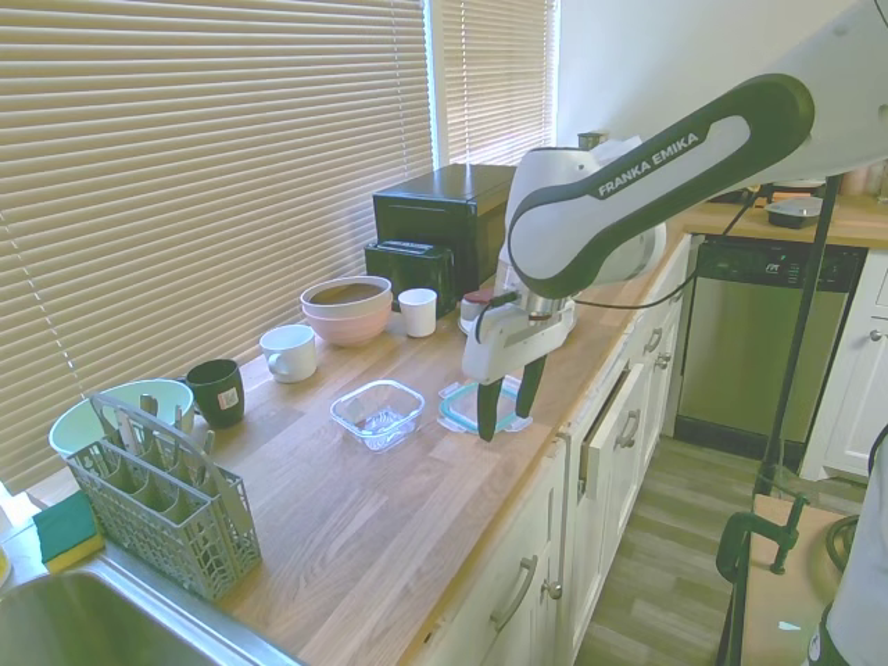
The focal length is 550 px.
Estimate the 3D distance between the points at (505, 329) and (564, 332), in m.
0.159
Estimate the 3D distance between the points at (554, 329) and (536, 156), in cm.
22.9
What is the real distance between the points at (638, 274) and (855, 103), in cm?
23.2
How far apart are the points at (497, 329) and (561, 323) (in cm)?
15.9
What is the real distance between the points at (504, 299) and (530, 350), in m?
0.097
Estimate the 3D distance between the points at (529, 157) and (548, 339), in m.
0.234
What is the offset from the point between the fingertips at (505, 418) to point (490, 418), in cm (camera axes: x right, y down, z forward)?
-2.5, -0.8, -5.1
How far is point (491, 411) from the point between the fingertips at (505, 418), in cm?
6.5
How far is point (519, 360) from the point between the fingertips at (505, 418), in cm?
10.7
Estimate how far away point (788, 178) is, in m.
0.407
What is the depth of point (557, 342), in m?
0.733
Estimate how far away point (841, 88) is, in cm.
36.3
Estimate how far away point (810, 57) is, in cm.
37.5
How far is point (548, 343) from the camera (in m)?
0.713
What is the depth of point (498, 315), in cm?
60.4
